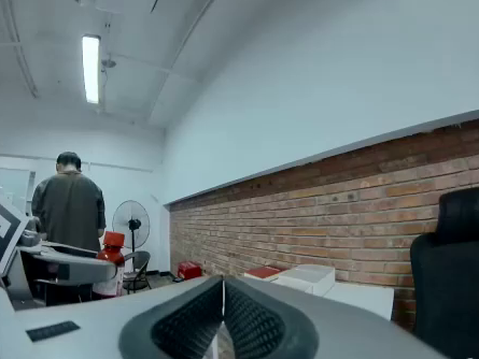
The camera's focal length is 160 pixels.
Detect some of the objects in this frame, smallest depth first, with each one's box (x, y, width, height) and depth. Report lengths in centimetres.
- white box: [272, 264, 63, 33], 60.2 cm
- black office chair: [123, 250, 28, 43], 169.2 cm
- red box: [178, 261, 24, 18], 175.7 cm
- black standing fan: [113, 200, 37, 52], 233.8 cm

